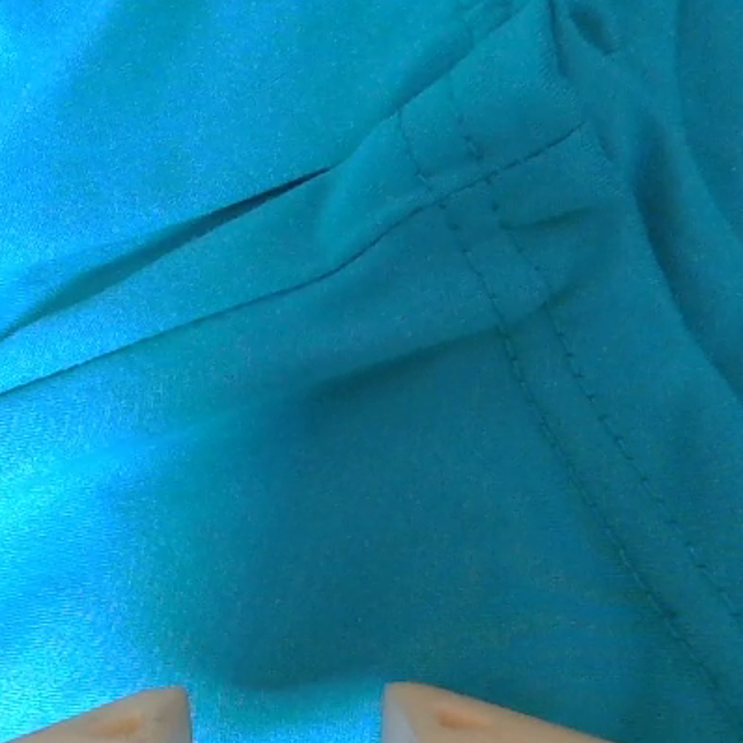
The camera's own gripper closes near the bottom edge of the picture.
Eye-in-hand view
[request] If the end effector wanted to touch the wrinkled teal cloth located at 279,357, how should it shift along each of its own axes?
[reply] 0.001m left; 0.038m up; 0.033m forward
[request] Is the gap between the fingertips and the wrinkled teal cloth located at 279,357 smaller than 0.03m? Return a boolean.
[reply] false
